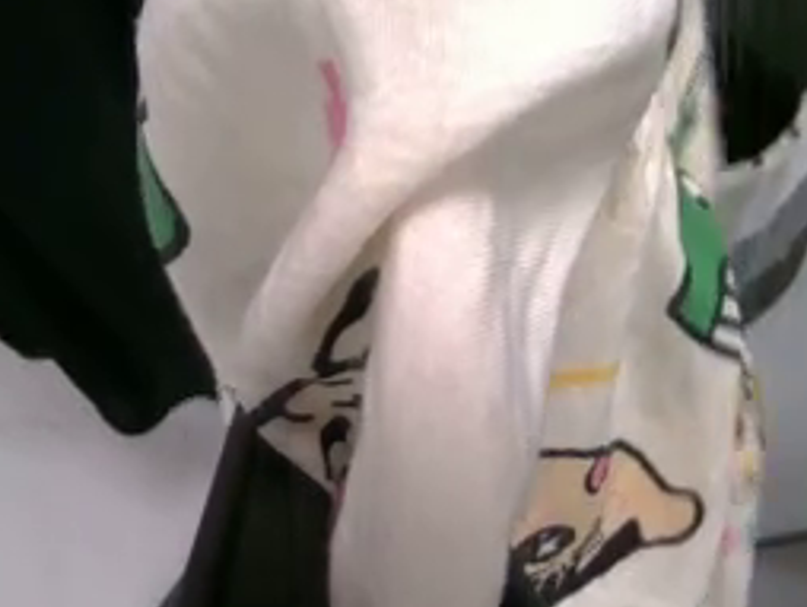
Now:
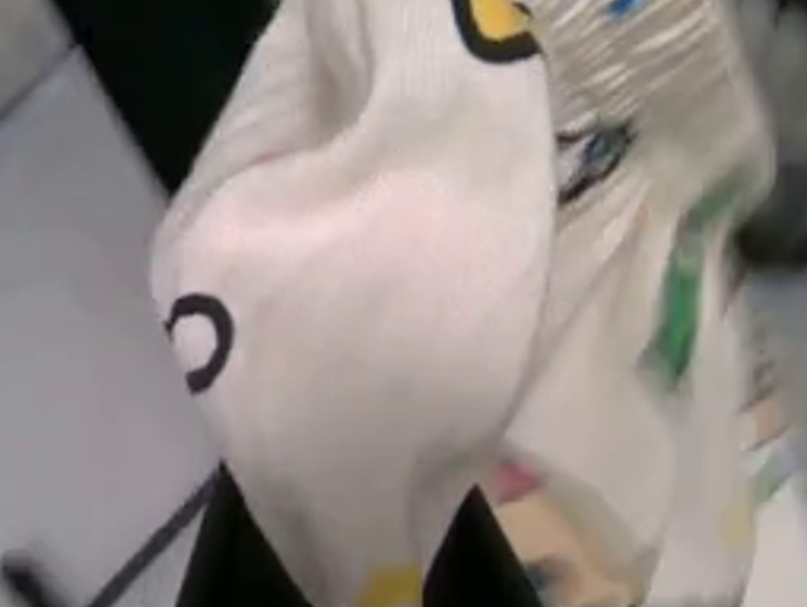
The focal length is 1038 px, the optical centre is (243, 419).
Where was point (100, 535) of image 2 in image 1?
out of view
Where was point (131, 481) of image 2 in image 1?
out of view
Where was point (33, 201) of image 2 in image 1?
out of view
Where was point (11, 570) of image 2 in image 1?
out of view
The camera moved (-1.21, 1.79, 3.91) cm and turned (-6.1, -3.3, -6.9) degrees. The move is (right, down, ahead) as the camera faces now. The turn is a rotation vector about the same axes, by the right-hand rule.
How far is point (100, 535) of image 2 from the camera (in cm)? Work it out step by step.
Match in image 1: out of view, so can't triangulate
Depth by eye ≈ 123.2 cm
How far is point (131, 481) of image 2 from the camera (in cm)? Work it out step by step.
Match in image 1: out of view, so can't triangulate
Depth by eye ≈ 124.8 cm
